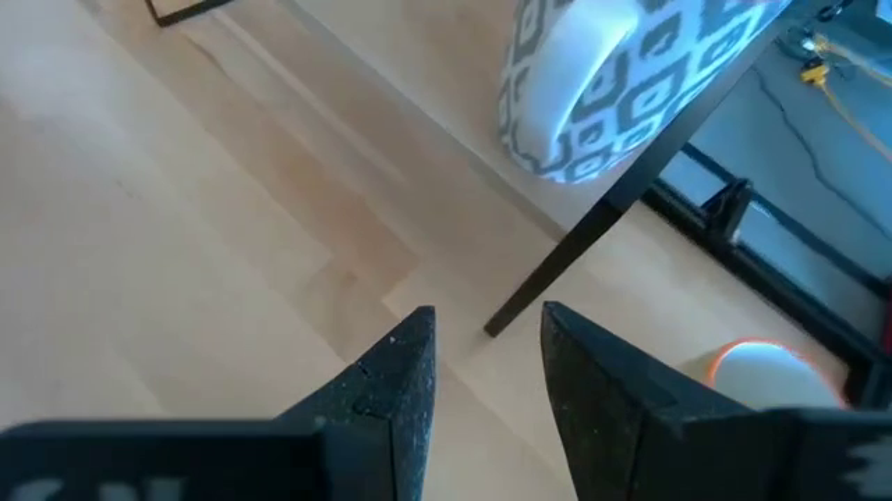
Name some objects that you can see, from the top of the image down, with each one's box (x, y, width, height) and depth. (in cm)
1. gray and white patterned mug: [499, 0, 290, 182], 13.3 cm
2. black metal stand: [485, 19, 297, 318], 18.0 cm
3. yellow cable: [814, 35, 78, 53], 211.3 cm
4. black metal stand: [643, 180, 249, 229], 35.0 cm
5. white cup with orange rim: [707, 338, 142, 73], 25.8 cm

